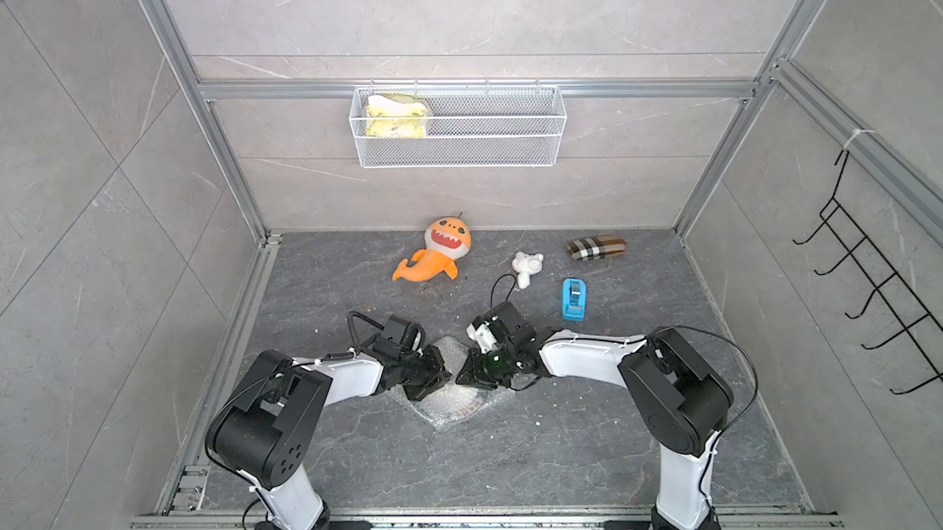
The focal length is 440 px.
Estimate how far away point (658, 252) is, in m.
1.189
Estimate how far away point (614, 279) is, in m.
1.127
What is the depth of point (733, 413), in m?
0.901
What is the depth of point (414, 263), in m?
1.119
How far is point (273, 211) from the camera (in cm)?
121.9
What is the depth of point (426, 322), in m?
1.044
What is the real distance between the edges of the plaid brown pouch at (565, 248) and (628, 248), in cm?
16.8
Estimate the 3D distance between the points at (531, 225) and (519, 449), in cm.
63.6
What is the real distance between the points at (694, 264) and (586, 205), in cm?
35.0
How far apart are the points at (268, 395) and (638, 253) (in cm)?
99.7
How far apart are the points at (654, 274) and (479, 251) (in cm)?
45.3
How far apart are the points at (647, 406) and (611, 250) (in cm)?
68.1
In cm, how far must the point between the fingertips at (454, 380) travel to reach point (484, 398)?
7.4
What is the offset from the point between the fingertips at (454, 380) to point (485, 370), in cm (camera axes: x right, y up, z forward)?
5.9, 4.0, -8.4
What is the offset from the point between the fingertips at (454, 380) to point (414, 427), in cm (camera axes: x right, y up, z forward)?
-7.9, -8.4, -4.1
